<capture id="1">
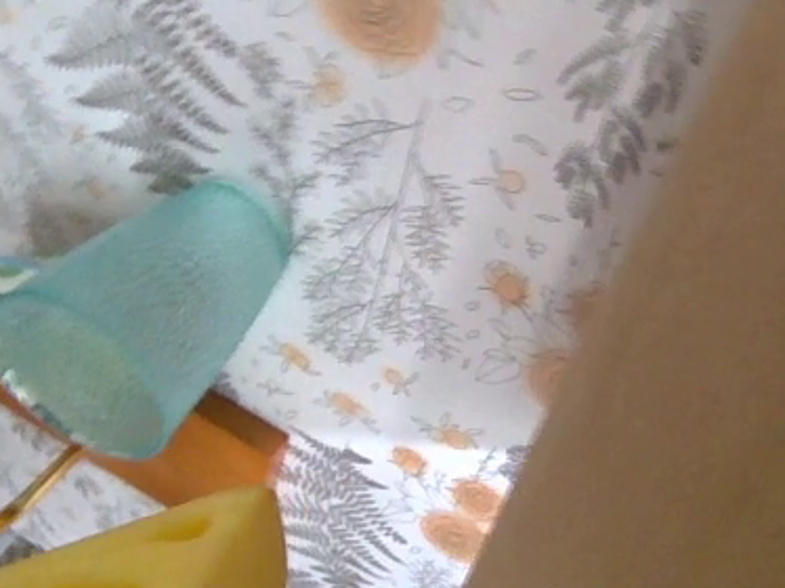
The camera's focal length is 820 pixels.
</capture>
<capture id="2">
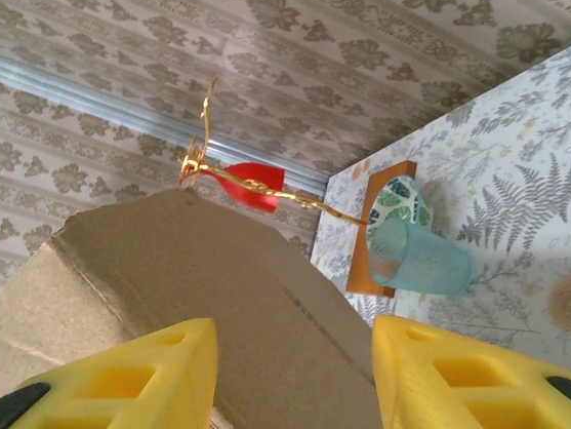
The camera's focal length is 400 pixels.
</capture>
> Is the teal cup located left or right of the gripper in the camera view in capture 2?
right
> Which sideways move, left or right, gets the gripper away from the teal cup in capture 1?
right
